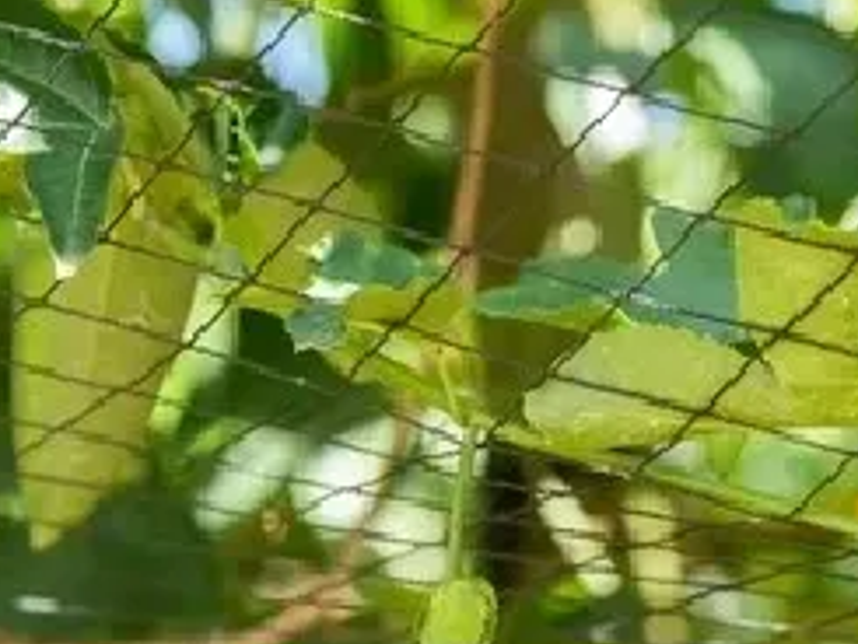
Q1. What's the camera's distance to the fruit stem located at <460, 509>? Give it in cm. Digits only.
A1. 103.6

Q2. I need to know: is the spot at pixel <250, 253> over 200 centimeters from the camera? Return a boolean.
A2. False

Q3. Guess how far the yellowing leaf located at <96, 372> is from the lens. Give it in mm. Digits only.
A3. 1148

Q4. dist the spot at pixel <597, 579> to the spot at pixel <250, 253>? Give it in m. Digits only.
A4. 0.249

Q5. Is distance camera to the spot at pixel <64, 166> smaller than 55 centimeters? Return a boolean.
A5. False

